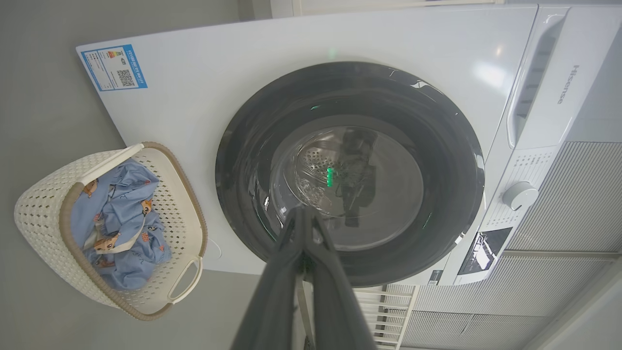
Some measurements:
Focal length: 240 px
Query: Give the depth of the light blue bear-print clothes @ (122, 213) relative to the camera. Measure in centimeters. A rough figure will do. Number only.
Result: 40
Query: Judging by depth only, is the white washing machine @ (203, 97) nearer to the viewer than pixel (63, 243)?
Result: No.
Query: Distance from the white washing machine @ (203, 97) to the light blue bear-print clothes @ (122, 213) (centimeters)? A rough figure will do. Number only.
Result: 24
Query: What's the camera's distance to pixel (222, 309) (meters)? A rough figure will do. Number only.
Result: 0.88
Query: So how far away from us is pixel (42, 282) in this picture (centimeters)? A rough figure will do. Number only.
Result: 34
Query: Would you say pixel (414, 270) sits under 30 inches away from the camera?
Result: Yes.
